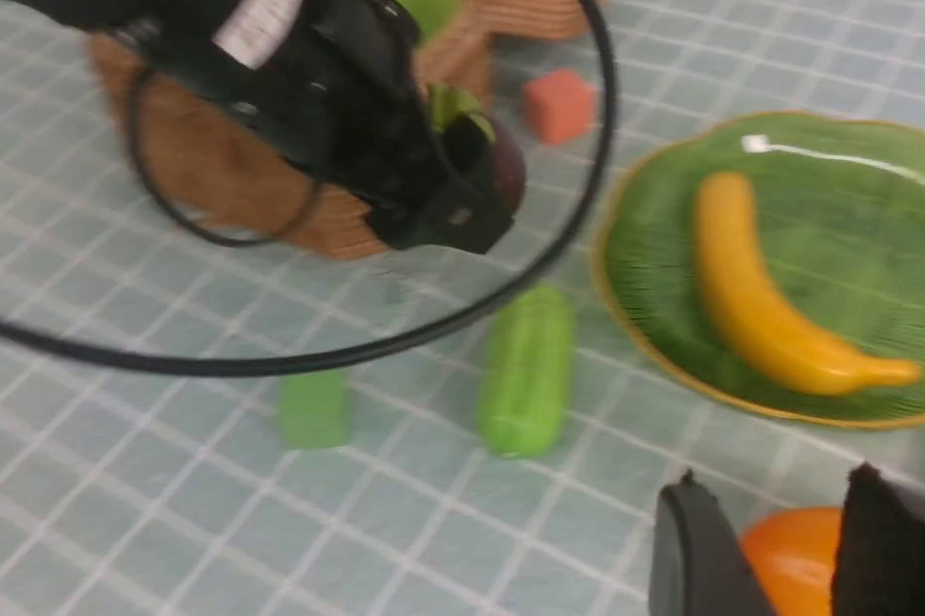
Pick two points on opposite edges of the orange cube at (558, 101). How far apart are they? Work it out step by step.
Physical span ~ 5.2 cm
Edge pixels: (546, 73), (575, 137)
Span in the image = sqrt((575 - 546)**2 + (137 - 73)**2) = 70 px
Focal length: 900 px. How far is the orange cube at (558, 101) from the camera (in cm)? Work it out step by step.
Distance from the camera = focal length * physical span / span in the image = 900 * 5.2 / 70 = 66.9 cm
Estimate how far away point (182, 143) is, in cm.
60.9
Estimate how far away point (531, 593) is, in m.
0.45
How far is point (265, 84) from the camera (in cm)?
29.5
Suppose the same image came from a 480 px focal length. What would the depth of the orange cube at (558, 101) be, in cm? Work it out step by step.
Distance from the camera = focal length * physical span / span in the image = 480 * 5.2 / 70 = 35.7 cm
